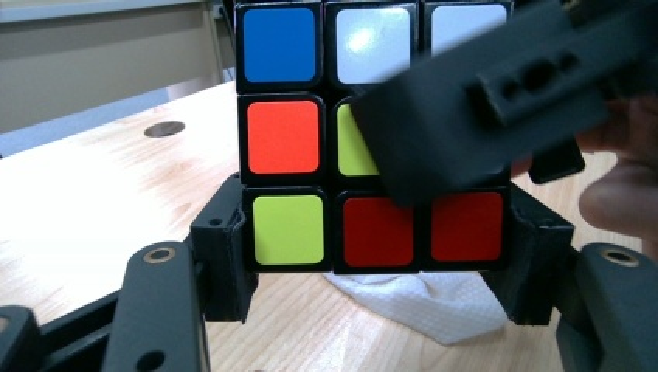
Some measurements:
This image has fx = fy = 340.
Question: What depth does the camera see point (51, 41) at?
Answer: 48.5 inches

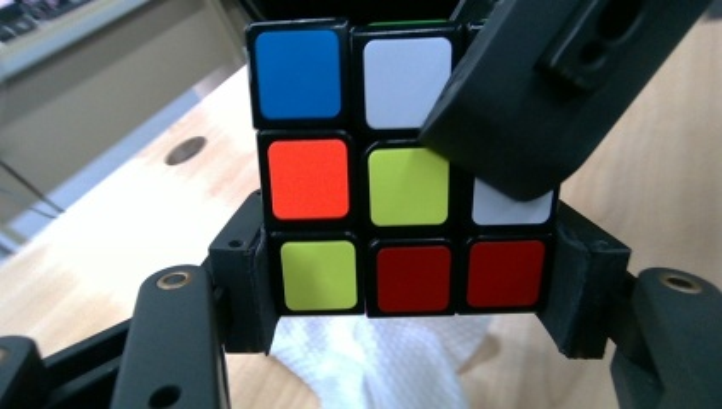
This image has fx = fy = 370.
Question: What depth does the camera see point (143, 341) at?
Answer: 2.2 inches

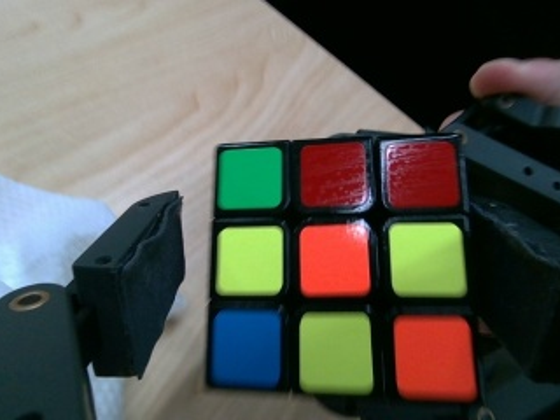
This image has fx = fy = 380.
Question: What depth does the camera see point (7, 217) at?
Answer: 6.6 inches

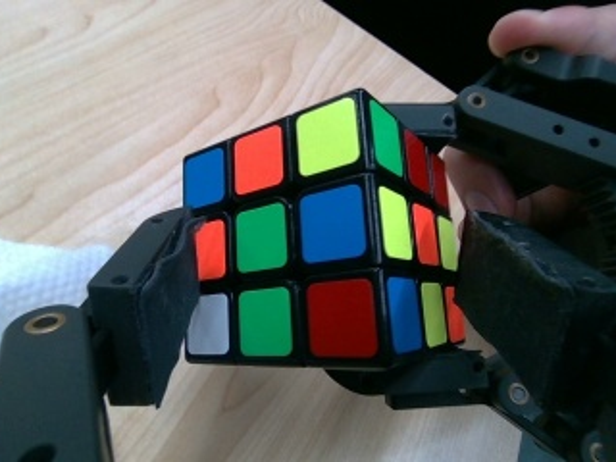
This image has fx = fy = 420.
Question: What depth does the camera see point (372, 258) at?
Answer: 3.7 inches

